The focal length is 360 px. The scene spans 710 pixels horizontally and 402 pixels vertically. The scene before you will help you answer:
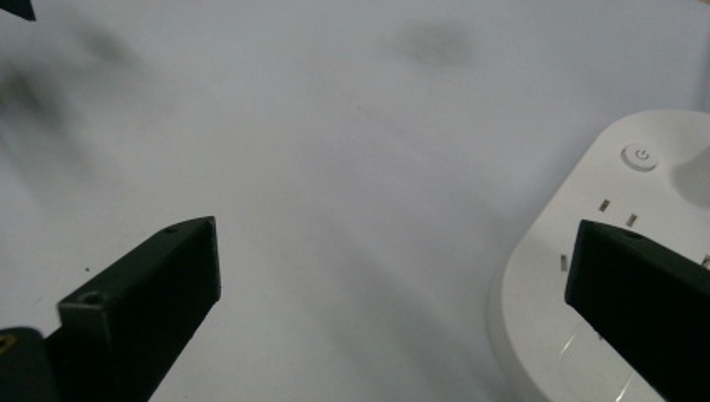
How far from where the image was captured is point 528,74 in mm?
251

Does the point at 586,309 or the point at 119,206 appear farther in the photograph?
the point at 119,206

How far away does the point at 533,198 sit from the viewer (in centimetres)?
20.8

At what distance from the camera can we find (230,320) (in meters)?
0.195

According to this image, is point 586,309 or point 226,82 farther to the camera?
point 226,82

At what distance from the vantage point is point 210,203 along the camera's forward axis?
0.231 metres

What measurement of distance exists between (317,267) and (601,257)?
14.7 centimetres

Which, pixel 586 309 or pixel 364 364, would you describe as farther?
pixel 364 364

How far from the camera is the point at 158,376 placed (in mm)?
67

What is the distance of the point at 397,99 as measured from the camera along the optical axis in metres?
0.254

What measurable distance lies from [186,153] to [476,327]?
0.215 m

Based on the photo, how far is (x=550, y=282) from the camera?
0.516 feet

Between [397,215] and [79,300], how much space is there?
171 millimetres

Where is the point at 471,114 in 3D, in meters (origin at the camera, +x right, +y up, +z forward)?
(0.078, 0.058, 0.241)

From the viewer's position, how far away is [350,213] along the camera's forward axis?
21.7cm

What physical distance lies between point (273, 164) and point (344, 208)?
0.059 meters

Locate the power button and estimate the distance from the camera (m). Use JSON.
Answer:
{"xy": [640, 156], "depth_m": 0.179}

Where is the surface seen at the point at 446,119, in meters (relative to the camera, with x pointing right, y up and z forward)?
(0.062, 0.055, 0.241)
